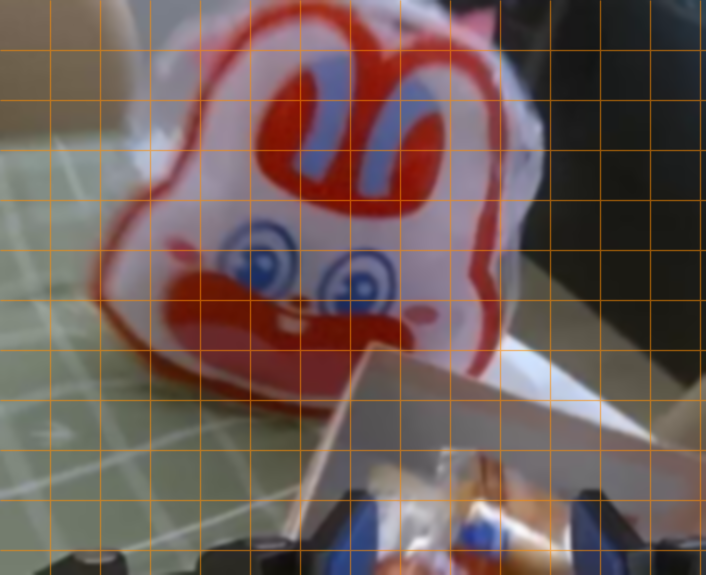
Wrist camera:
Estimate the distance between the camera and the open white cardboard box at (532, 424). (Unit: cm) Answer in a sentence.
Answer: Relative to the camera, the open white cardboard box at (532, 424) sits at a depth of 35.7 cm.
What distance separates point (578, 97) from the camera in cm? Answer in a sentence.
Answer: Seen from the camera, point (578, 97) lies at a depth of 222.9 cm.
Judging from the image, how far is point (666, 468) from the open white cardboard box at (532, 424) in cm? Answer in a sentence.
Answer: A straight line from point (666, 468) to the open white cardboard box at (532, 424) would be 7.2 cm long.
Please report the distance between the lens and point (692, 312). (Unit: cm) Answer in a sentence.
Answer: The z-distance from the camera to point (692, 312) is 201.3 cm.
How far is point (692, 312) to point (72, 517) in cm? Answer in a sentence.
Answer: A string stretched from point (692, 312) to point (72, 517) would measure 200.5 cm.
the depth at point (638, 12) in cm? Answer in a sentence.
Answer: From the lens, point (638, 12) is about 200.4 cm away.
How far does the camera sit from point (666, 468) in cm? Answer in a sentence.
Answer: Point (666, 468) has a depth from the camera of 35.1 cm.
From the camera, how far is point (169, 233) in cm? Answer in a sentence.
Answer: From the viewpoint of this photo, point (169, 233) is 34.7 cm away.
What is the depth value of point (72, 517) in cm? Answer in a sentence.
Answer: Point (72, 517) has a depth from the camera of 31.4 cm.
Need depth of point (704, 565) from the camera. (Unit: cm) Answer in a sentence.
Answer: Point (704, 565) appears at a camera distance of 8.6 cm.
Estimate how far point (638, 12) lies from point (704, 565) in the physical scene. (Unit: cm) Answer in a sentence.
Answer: The estimated distance from point (638, 12) to point (704, 565) is 221.8 cm.
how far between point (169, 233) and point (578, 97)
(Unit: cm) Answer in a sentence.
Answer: From point (169, 233) to point (578, 97) it is 210.0 cm.
